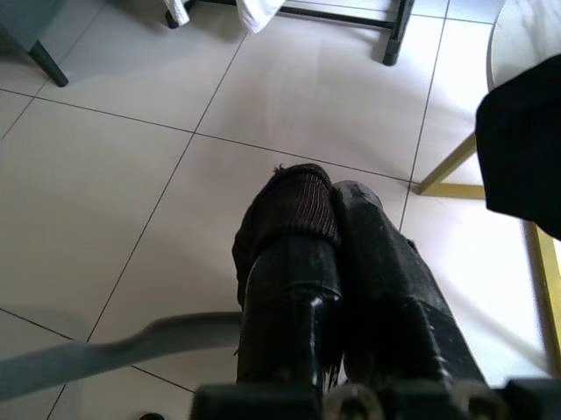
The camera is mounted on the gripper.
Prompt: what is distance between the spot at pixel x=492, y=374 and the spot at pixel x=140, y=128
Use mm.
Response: about 945 millimeters

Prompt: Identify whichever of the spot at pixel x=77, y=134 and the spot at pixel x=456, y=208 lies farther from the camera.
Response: the spot at pixel x=77, y=134

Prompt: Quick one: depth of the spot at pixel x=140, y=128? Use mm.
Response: about 904 millimeters

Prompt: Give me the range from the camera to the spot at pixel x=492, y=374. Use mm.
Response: about 604 millimeters

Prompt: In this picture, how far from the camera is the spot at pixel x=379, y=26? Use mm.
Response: about 928 millimeters

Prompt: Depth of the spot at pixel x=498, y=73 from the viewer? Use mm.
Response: about 323 millimeters

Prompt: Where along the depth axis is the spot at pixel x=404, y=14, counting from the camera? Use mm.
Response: about 827 millimeters

